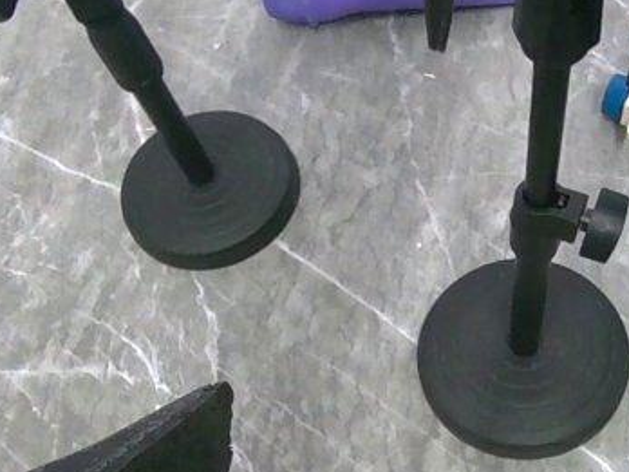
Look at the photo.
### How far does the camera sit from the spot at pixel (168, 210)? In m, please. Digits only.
0.497

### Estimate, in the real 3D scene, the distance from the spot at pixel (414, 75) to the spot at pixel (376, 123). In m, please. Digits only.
0.046

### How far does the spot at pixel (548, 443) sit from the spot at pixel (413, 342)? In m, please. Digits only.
0.097

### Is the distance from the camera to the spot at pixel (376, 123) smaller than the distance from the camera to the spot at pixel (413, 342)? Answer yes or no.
no

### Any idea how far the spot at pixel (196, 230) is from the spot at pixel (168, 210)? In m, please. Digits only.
0.023

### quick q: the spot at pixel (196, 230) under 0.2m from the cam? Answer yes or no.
no

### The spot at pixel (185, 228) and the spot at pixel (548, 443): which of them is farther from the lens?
spot at pixel (185, 228)

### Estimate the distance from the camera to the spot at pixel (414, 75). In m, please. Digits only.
0.534

